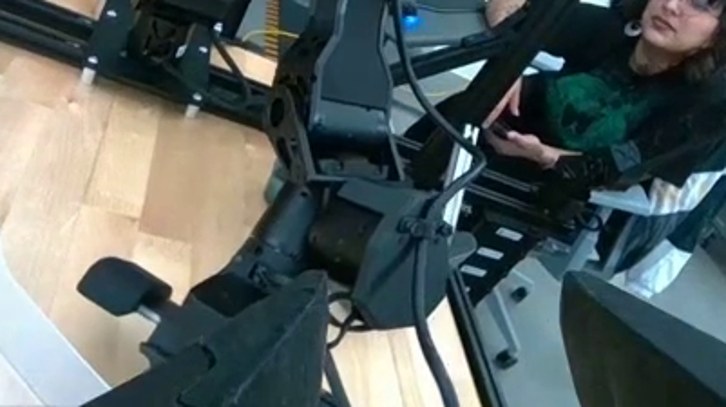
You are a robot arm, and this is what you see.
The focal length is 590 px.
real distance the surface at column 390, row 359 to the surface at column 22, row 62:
45.2 cm
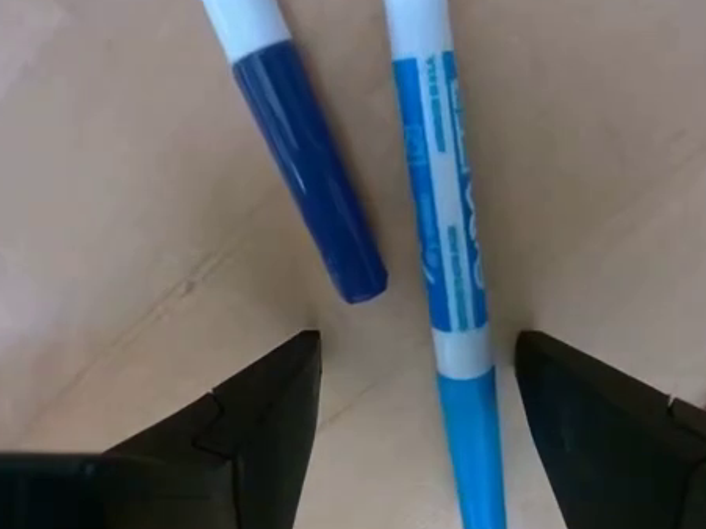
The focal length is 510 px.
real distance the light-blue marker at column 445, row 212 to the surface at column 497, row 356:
3.9 cm
